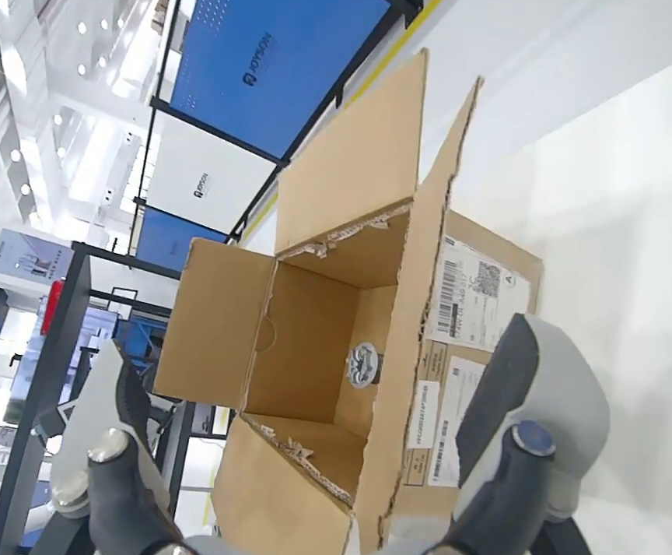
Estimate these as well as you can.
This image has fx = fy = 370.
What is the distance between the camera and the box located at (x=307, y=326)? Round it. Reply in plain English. 55 cm or so.
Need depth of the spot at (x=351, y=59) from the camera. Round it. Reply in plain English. About 245 cm from the camera.
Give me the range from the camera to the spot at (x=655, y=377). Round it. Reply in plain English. It's about 25 cm away.
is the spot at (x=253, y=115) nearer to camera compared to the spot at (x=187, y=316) no
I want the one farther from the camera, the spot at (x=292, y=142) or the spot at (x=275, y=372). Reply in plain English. It would be the spot at (x=292, y=142).
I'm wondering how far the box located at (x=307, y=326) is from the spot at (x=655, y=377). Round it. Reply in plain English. Estimated: 40 cm.
